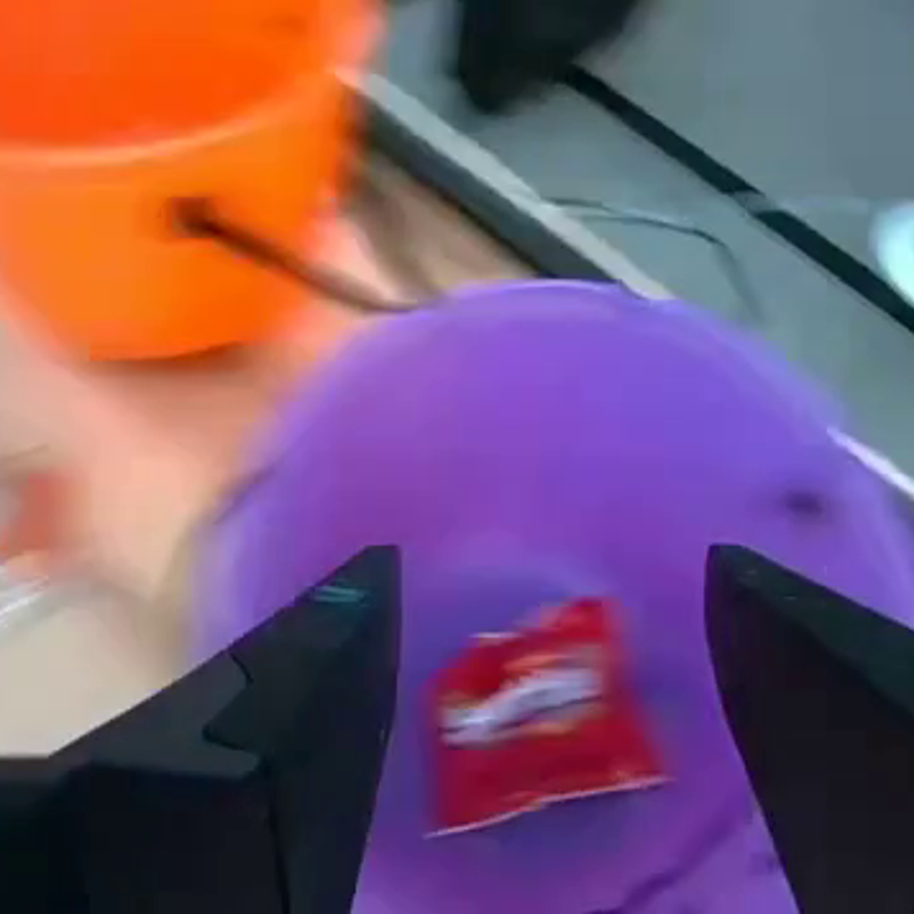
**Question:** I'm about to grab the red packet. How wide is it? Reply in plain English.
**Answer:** The red packet measures 70mm across.

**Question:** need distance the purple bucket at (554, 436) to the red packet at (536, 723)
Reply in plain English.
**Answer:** The 3D distance between the purple bucket at (554, 436) and the red packet at (536, 723) comes to 98mm.

